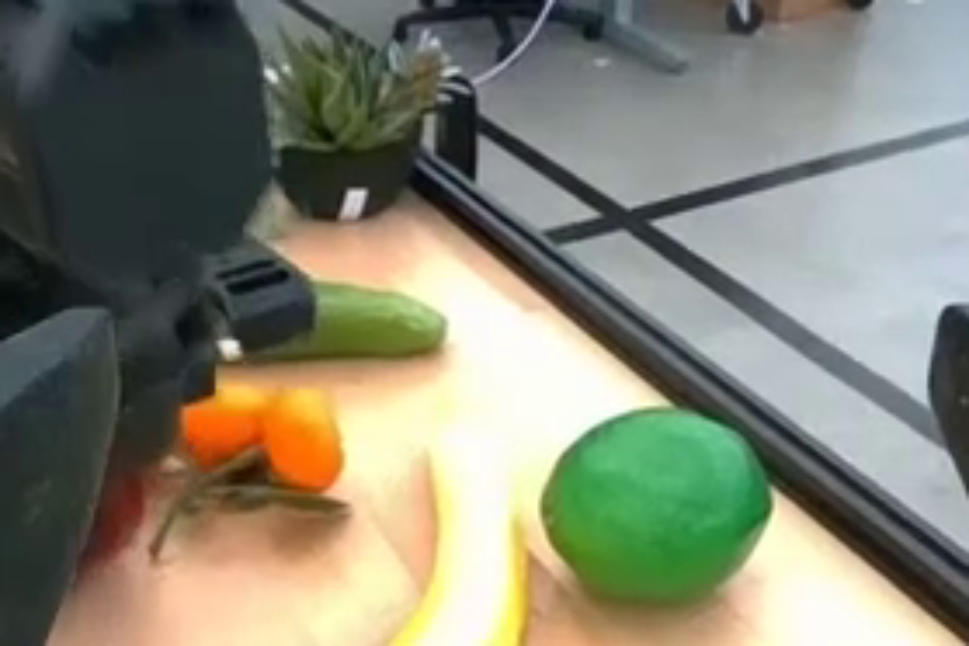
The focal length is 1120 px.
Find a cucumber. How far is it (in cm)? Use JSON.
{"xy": [376, 324], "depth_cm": 54.8}
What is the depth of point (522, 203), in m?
2.514
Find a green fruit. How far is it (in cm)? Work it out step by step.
Pixel: (654, 498)
Endpoints: (543, 507), (769, 507)
Size in the image = 769 - 543 = 226 px
Physical size: about 8.0 cm
Distance from the camera = focal length * physical size / size in the image = 1120 * 8.0 / 226 = 39.6 cm
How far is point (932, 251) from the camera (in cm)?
235.1
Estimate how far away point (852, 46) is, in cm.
347.7
